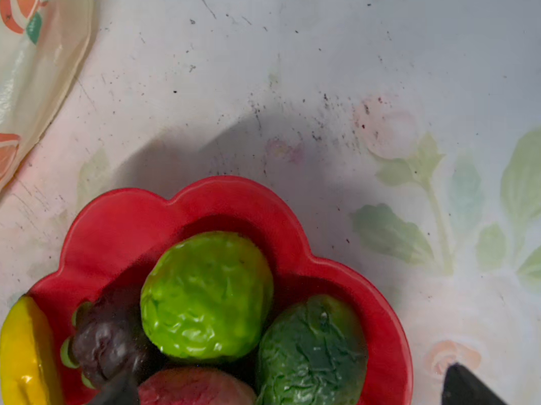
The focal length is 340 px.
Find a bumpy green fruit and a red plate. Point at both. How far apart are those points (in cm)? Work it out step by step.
Bumpy green fruit: pixel (205, 295), depth ~ 16.8 cm
Red plate: pixel (128, 225), depth ~ 22.0 cm
Gap across the image ~ 6.7 cm
Depth gap = 22.0 - 16.8 = 5.2 cm
Distance = sqrt(gap across the image**2 + depth gap**2) = sqrt(6.7**2 + 5.2**2) = 8.5 cm
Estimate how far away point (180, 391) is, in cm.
15.7
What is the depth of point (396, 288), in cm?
21.1
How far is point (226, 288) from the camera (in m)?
0.172
